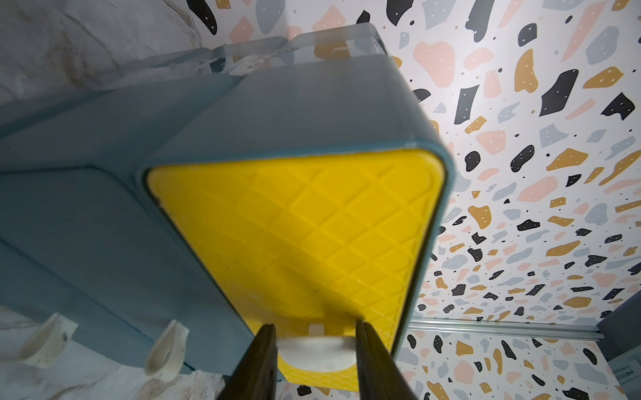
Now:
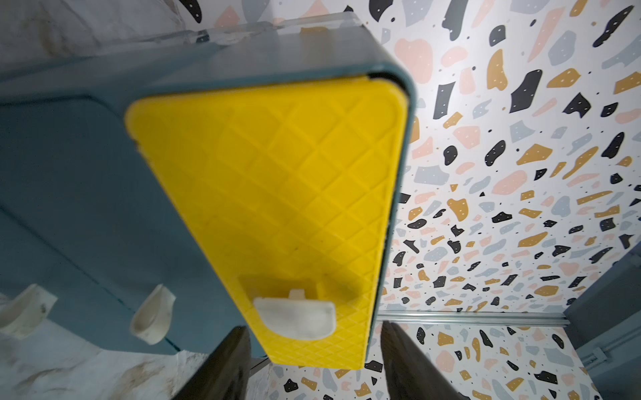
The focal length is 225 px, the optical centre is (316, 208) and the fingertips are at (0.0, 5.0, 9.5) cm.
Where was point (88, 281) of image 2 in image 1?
[106, 313]
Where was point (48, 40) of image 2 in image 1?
[71, 67]
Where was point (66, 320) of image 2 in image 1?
[87, 341]
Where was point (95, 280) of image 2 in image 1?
[112, 312]
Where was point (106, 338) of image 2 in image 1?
[125, 356]
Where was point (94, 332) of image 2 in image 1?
[114, 351]
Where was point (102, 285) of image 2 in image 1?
[119, 316]
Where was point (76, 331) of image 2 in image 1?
[96, 349]
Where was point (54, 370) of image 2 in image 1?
[77, 386]
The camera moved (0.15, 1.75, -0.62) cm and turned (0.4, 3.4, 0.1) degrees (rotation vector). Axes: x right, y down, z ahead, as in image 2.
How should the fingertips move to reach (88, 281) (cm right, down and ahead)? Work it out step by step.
Same point in image 1: (106, 313)
Lens distortion: small
Corrected for the turn = (106, 313) rotated by (-0.4, -3.4, -0.1) degrees = (79, 322)
Parallax in y = 322 - 281 = 41 px
Pixels from centre = 322 - 208 = 114 px
Depth = (focal length * move down - pixels from centre * move ahead) / parallax = (225 * 1.75 - 114 * (-0.62)) / 41 = (393.75 - (-70.68)) / 41 = 464.43 / 41 = 11.3 cm
Right of the camera ≈ -11.5 cm
Down from the camera ≈ 3.4 cm
From the fingertips = (right, down, depth) - fingertips = (-11.5, 3.4, 11.3) - (0.0, 5.0, 9.5) = (-11.5, -1.6, 1.8) cm
Is that point where the fingertips would close? no
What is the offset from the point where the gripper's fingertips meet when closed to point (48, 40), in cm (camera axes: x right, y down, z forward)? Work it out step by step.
Same point in image 1: (71, 67)
Lens distortion: small, but non-square pixels can throw off triangulation
Depth by eye ≈ 16.5 cm
Right of the camera ≈ -19.6 cm
Down from the camera ≈ -11.6 cm
From the fingertips = (right, down, depth) - fingertips = (-19.6, -11.6, 16.5) - (0.0, 5.0, 9.5) = (-19.6, -16.6, 7.0) cm
Is that point where the fingertips would close? no
